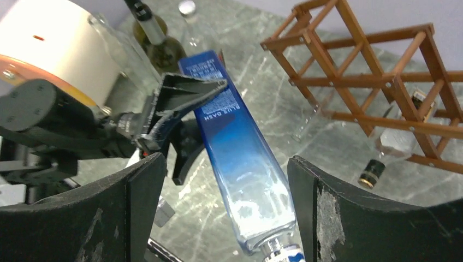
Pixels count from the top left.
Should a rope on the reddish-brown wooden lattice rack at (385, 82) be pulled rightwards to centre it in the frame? no
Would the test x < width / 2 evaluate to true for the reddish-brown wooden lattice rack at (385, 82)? no
